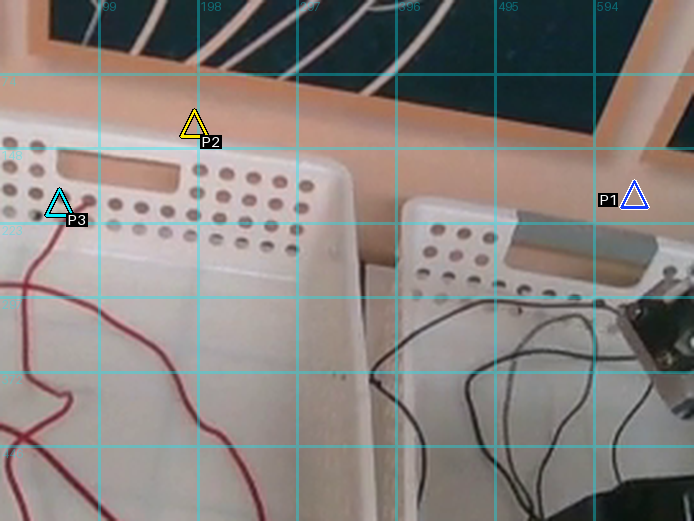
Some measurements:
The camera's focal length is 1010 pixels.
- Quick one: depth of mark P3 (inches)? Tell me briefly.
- Mark P3 sits 21.8 inches from the camera.
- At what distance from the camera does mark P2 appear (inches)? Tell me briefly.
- Mark P2 sits 22.5 inches from the camera.
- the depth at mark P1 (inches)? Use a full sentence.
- Judging by eye, mark P1 is 23.8 inches from the camera.
